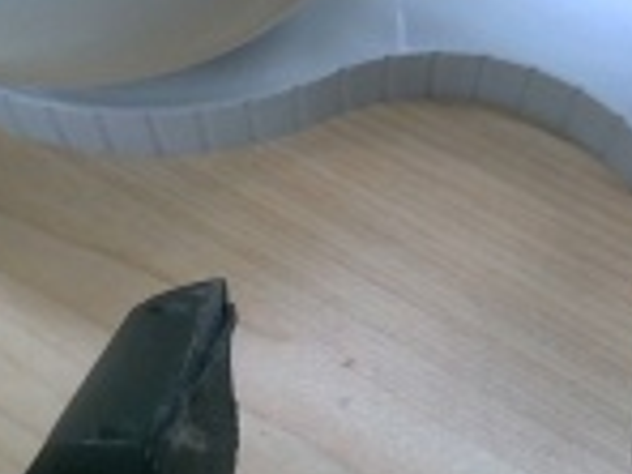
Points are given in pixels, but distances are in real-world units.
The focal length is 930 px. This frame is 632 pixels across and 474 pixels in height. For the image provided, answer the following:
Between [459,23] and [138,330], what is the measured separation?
0.426ft

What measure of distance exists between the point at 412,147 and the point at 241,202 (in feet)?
0.127

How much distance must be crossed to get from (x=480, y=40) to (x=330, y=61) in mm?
32

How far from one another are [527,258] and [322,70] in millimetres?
58

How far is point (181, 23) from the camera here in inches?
5.92

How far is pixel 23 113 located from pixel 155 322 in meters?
0.118

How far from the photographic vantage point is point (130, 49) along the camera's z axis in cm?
15.2

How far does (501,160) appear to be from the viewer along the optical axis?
0.659 feet

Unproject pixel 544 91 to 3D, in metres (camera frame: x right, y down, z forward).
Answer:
(0.049, -0.031, 0.197)

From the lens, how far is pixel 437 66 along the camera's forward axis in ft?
0.655

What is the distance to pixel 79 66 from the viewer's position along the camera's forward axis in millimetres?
156

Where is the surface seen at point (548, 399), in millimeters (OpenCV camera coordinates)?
(46, 32, 178)

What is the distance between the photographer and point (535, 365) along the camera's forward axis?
7.14 inches

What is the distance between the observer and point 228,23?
15.7 cm

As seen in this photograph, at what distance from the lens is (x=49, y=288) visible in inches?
7.53

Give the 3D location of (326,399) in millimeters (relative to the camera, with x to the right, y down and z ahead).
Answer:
(2, 32, 180)

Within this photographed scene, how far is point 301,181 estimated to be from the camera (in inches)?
7.88
